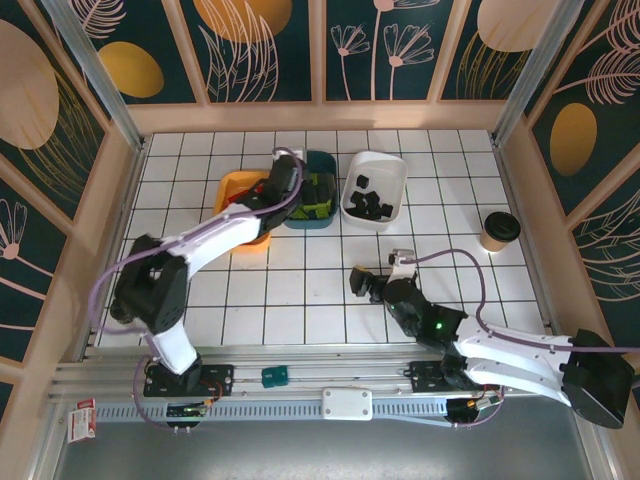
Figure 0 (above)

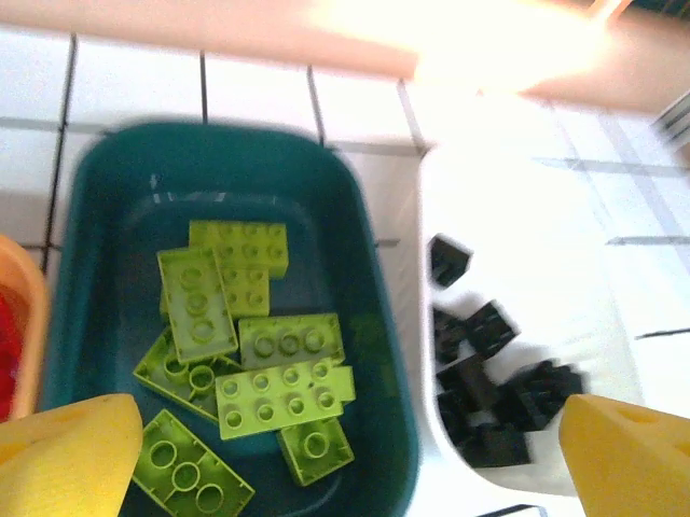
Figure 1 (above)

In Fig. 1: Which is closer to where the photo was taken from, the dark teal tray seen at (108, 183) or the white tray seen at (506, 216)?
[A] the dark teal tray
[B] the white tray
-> [A] the dark teal tray
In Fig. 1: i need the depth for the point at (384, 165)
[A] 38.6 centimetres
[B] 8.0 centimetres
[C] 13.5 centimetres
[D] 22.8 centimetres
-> [A] 38.6 centimetres
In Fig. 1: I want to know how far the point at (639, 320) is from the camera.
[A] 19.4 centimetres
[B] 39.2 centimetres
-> [B] 39.2 centimetres
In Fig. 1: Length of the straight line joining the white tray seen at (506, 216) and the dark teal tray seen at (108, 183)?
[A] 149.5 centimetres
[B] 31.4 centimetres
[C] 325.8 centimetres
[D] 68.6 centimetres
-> [B] 31.4 centimetres
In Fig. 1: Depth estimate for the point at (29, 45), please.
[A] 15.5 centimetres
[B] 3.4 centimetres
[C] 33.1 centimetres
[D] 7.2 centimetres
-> [C] 33.1 centimetres
